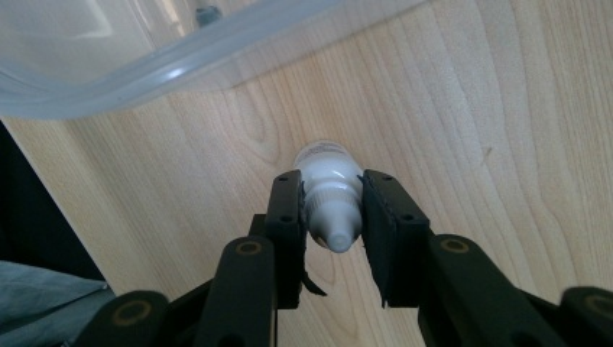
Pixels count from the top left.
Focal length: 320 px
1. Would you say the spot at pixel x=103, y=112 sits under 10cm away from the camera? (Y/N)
N
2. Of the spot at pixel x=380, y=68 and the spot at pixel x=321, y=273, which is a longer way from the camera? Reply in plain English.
The farther one is the spot at pixel x=321, y=273.
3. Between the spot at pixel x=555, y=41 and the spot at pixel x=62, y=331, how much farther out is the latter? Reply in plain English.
Looks like 16.7cm.
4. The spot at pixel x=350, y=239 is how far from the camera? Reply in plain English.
8.8cm.
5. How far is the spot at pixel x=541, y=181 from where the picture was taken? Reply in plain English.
That's 16.3cm.
